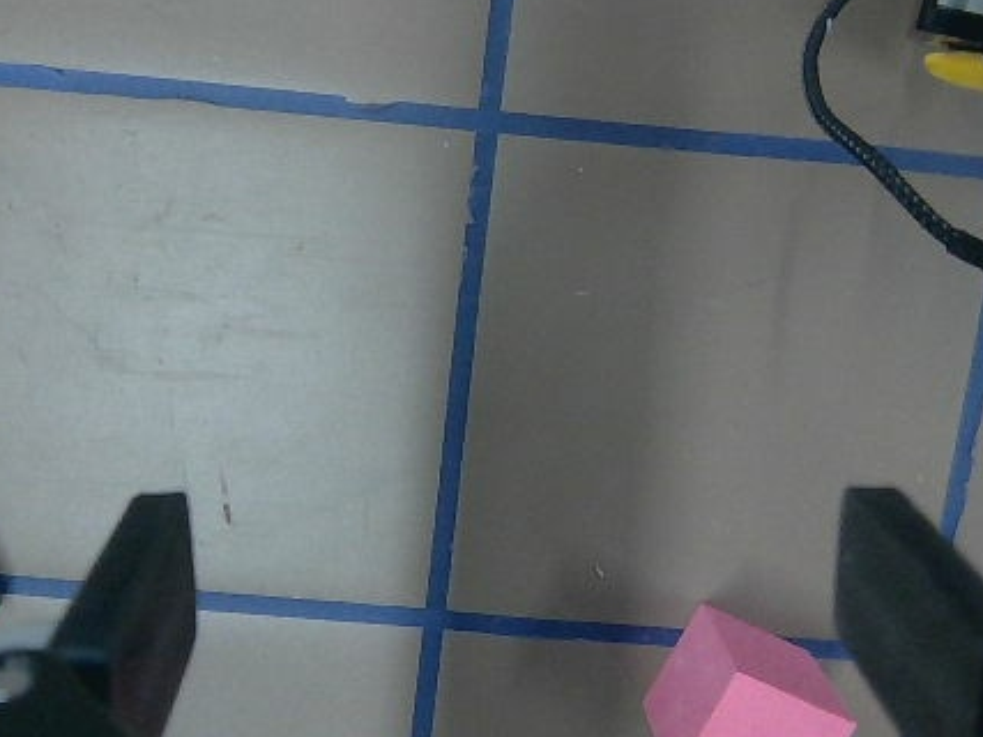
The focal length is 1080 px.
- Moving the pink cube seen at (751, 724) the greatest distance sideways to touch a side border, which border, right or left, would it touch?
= left
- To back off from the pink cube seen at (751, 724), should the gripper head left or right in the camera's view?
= left
